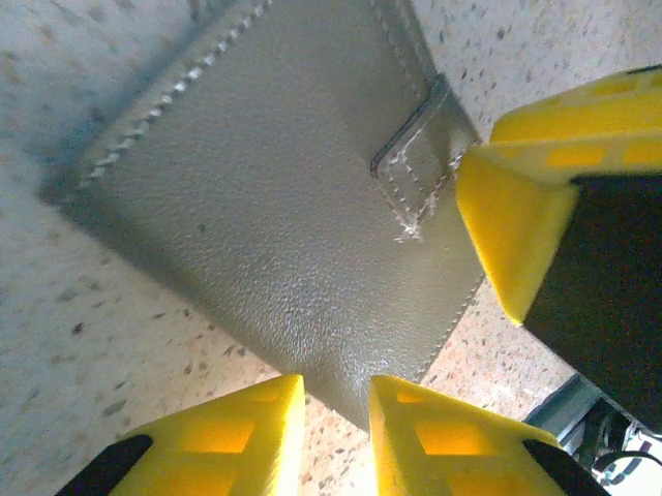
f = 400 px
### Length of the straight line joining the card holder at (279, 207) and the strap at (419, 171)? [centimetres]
Approx. 4.6 centimetres.

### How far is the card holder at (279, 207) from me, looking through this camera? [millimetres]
Approx. 96 millimetres.

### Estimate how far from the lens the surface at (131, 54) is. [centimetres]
Approx. 7.2 centimetres.

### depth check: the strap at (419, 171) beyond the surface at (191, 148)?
Yes.

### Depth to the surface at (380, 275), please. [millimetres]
Approx. 121 millimetres.

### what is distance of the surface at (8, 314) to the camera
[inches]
Approx. 2.7 inches.

